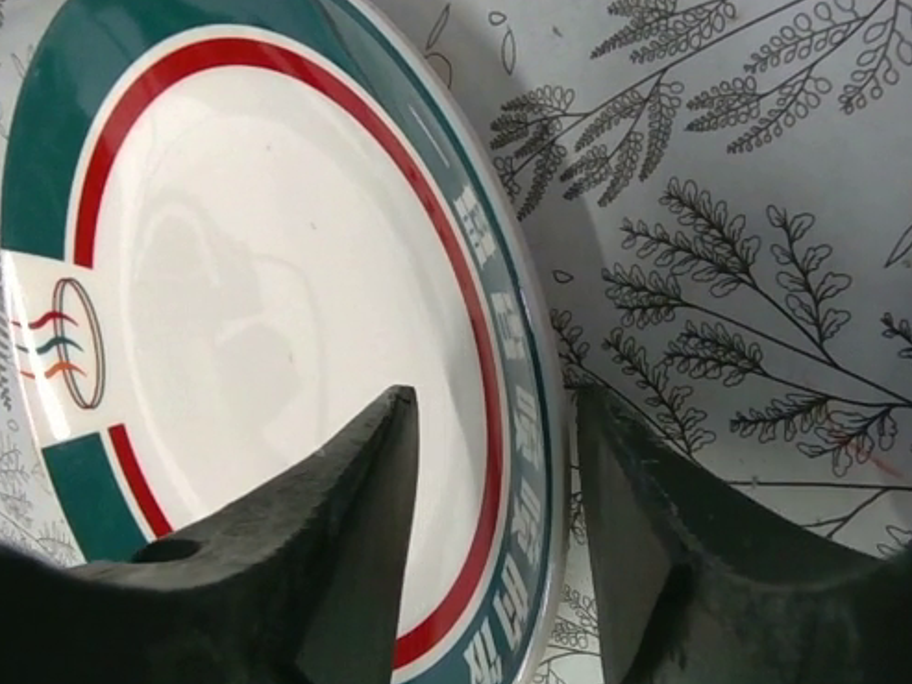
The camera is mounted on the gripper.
> Would moving the gripper 2 cm in its pointing direction leave it still before the plate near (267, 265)?
1. Yes
2. No
1.
> Would a move to the left bring the gripper in line with the plate?
1. No
2. Yes
2.
